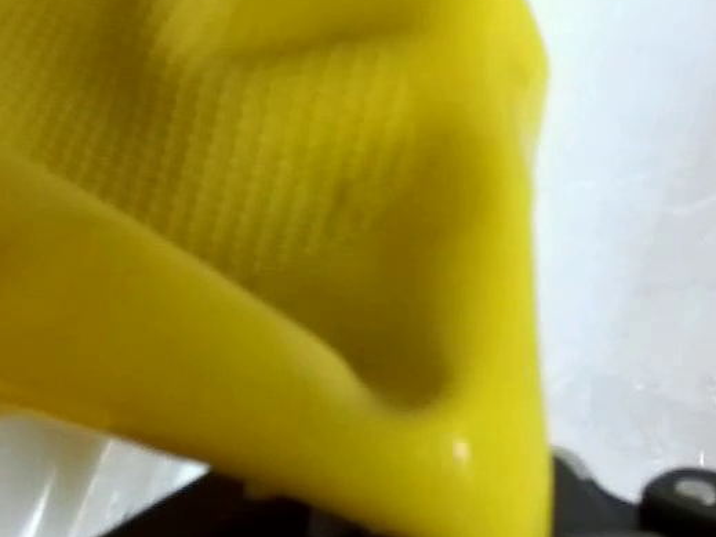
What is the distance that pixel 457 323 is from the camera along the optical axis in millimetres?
114

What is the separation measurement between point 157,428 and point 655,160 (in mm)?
325

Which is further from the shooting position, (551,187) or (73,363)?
(551,187)

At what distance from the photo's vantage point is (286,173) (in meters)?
0.126

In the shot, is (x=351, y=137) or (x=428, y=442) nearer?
(x=428, y=442)

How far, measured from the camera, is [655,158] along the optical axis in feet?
1.310

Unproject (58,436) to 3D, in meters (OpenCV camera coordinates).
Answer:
(-0.067, 0.038, 0.219)

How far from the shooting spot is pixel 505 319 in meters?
0.114

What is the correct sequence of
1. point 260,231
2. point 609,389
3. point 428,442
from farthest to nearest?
point 609,389
point 260,231
point 428,442

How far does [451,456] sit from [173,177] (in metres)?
0.051

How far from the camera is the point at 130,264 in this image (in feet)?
0.368

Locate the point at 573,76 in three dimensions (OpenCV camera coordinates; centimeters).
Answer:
(7.9, -7.1, 39.8)

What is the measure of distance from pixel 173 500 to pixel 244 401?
0.065 ft

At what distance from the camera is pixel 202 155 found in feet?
0.421

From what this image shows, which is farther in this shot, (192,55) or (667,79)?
(667,79)

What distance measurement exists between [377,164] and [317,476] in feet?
0.136

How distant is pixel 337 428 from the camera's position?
104 mm

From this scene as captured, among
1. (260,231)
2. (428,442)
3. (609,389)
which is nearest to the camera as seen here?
(428,442)

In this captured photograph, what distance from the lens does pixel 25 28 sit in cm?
14.3

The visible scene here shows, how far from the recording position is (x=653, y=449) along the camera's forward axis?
0.382 m

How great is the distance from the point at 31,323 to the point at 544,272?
29.4 centimetres

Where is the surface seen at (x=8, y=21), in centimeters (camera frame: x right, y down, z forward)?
(-5.1, -3.6, 14.4)
